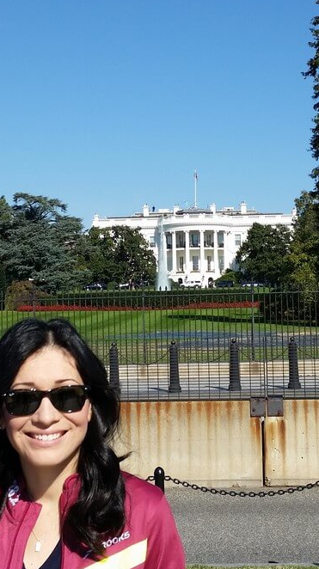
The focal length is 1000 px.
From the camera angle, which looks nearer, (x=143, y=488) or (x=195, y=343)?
(x=143, y=488)

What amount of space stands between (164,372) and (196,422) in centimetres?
326

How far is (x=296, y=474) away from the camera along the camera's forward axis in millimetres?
13988

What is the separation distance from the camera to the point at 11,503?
8.30ft

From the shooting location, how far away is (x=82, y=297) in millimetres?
17380

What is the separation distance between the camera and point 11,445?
273 cm

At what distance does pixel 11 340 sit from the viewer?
2701 mm

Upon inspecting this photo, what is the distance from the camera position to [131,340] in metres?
16.9

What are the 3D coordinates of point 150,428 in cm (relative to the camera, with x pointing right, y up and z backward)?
(-12, -204, -1422)

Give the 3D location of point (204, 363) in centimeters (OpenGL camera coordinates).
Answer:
(75, -132, -1685)

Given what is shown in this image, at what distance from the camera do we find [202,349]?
16829 millimetres

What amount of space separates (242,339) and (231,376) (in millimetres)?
1854

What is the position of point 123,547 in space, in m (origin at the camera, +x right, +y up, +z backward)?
(-0.09, -0.63, -2.41)

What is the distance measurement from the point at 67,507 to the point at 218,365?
14.0m

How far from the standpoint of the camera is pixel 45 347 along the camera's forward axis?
8.80 feet

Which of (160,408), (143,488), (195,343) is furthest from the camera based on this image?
(195,343)

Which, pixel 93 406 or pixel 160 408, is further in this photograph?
pixel 160 408

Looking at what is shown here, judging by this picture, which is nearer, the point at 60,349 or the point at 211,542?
the point at 60,349

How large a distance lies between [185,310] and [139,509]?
54.8 feet

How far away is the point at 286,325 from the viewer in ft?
55.2

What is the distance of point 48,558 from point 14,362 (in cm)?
52

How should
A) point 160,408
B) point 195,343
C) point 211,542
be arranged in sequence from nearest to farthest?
point 211,542 < point 160,408 < point 195,343

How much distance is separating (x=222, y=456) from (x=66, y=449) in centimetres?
1179
